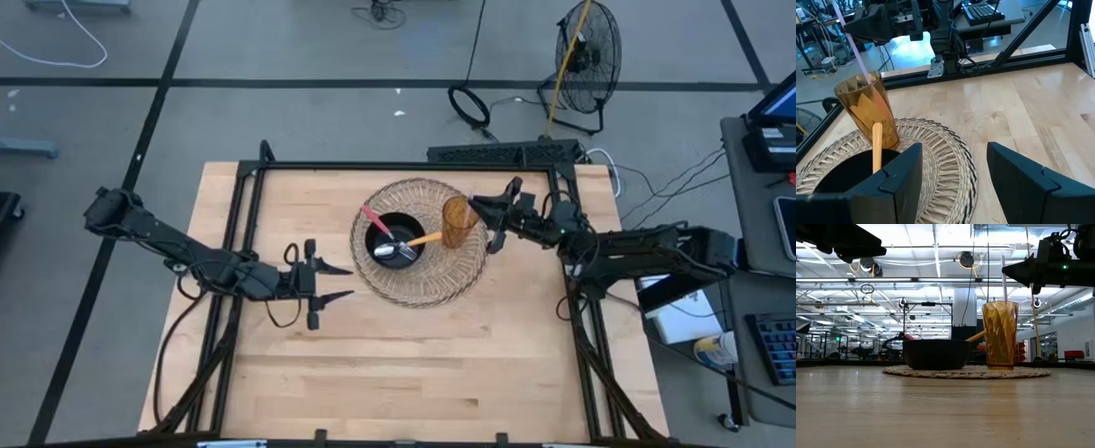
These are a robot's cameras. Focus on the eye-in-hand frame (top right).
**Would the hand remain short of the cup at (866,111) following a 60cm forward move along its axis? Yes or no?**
No.

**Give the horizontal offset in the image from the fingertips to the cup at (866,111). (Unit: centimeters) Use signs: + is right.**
-13.3

